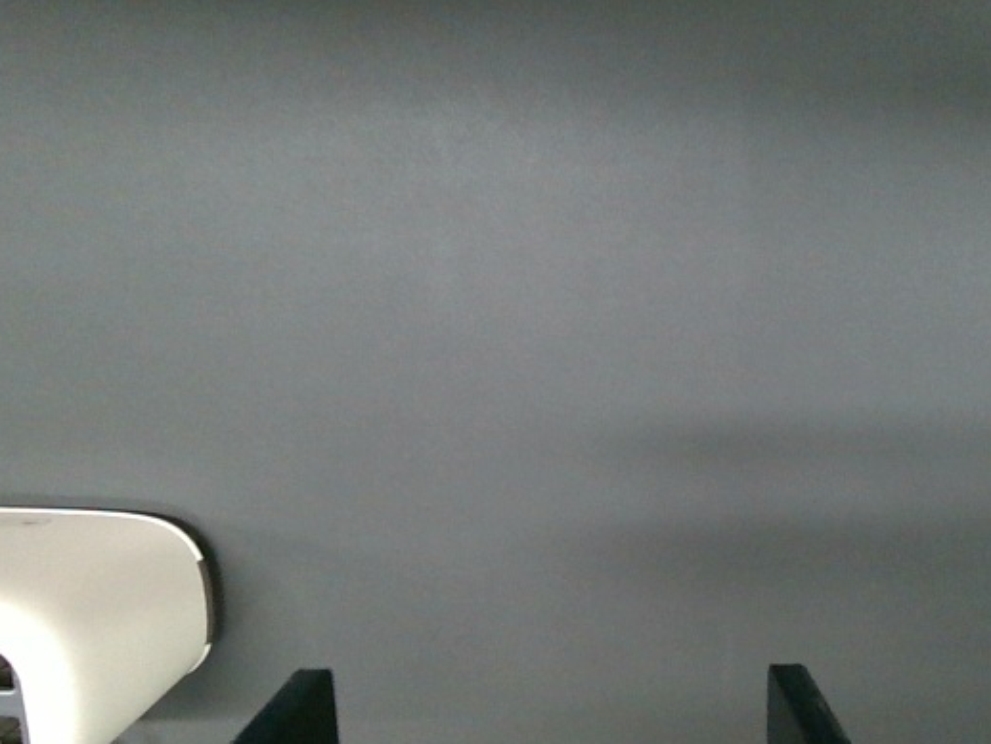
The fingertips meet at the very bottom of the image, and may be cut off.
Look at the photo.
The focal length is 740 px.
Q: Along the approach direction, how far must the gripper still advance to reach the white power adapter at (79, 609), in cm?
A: 27.6
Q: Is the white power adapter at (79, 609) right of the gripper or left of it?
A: left
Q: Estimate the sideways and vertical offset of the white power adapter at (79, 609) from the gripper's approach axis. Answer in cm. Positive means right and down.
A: (-30.7, 6.8)
